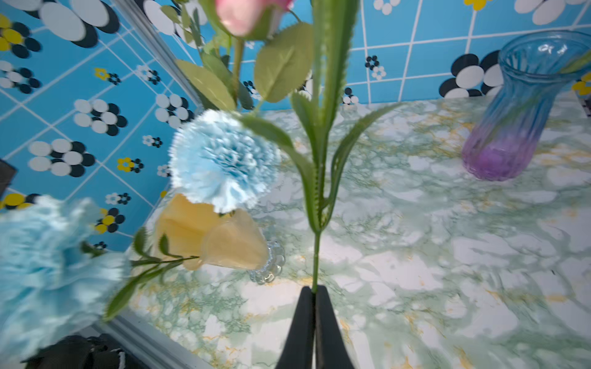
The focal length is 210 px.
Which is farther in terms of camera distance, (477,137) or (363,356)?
(477,137)

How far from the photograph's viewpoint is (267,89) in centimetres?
15.0

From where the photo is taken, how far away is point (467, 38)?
18.25 inches

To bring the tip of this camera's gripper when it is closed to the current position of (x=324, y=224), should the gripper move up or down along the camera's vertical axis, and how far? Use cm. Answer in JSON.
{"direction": "up", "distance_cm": 2.9}

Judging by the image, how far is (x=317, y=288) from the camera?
88mm

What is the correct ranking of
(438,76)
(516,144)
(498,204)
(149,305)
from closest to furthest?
(516,144) → (498,204) → (149,305) → (438,76)

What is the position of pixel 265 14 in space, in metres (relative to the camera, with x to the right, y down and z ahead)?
(-0.021, -0.079, 0.105)

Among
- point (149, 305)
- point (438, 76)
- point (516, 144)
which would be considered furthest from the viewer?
point (438, 76)

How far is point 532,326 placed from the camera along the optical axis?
295 millimetres

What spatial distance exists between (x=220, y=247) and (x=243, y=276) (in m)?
0.208

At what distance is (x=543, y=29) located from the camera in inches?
16.31

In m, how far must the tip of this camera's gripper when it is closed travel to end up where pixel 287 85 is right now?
0.129

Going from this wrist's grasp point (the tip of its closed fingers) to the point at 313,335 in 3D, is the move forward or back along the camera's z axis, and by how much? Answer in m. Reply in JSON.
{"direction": "back", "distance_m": 0.021}

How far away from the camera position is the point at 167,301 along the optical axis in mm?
483

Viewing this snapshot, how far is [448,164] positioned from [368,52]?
0.335 m

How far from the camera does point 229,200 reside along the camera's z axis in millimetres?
137

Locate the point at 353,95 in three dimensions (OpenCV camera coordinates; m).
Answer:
(0.148, -0.253, 0.658)

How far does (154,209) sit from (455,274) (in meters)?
0.925

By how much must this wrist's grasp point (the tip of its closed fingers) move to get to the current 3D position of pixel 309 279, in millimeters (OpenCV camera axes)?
(5, 138, 324)

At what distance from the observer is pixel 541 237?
35.0 cm

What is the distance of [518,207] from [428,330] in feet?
0.899

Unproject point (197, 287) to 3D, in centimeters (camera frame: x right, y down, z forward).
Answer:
(-25.6, 23.3, 47.9)

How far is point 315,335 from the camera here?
75 mm

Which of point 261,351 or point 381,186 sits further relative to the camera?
point 381,186

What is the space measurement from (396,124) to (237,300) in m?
0.580

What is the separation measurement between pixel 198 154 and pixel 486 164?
495 millimetres

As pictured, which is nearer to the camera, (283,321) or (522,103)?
(522,103)
